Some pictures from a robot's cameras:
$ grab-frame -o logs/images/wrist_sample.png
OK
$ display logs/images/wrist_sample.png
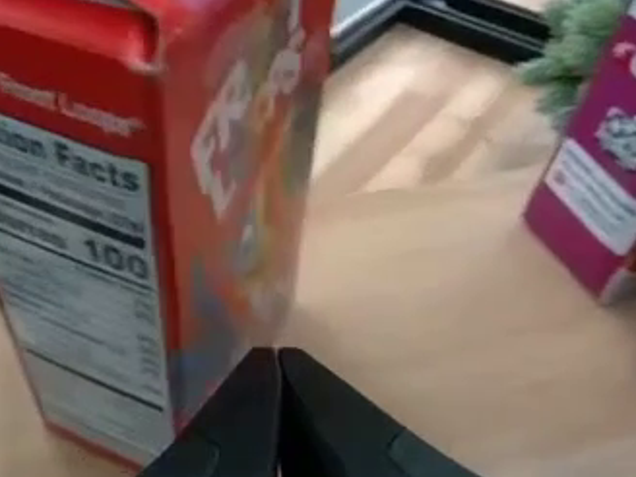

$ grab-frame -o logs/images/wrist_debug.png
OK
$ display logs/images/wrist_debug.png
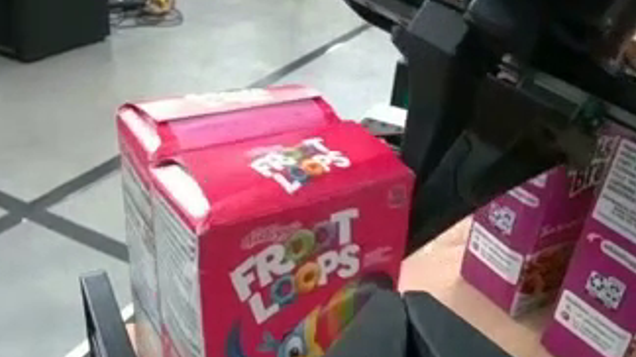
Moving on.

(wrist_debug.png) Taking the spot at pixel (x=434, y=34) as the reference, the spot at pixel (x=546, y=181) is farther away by 71 mm.
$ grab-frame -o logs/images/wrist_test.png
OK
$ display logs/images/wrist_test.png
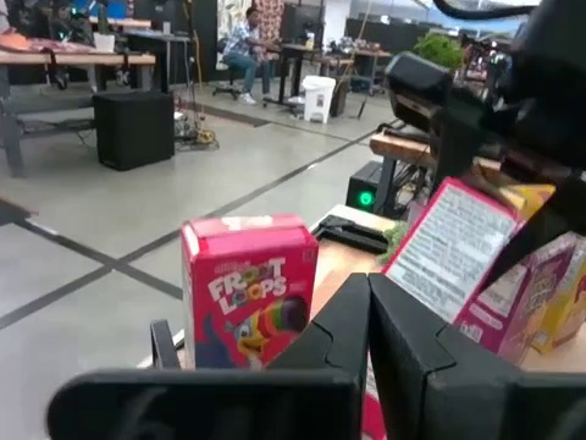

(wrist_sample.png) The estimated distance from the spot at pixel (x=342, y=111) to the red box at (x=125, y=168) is 459 mm.
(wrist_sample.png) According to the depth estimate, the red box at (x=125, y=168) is 84 mm from the camera.
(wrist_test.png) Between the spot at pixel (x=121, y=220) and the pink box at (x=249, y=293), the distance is 2617 mm.
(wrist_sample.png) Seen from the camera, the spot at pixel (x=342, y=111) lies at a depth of 531 mm.
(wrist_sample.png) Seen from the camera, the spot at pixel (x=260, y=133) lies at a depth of 114 mm.
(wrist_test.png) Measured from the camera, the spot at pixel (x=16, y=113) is 2973 mm away.
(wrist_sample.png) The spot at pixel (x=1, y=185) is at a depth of 94 mm.
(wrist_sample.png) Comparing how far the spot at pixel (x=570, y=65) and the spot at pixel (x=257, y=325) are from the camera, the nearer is the spot at pixel (x=257, y=325).
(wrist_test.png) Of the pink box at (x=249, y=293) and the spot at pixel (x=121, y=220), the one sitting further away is the spot at pixel (x=121, y=220).
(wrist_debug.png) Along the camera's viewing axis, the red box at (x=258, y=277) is 184 mm out.
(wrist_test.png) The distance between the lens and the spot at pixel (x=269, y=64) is 5599 mm.
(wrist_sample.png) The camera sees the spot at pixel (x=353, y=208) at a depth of 232 mm.
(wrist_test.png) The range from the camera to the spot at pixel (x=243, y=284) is 227 mm.
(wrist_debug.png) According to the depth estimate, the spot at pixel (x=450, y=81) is 218 mm from the camera.
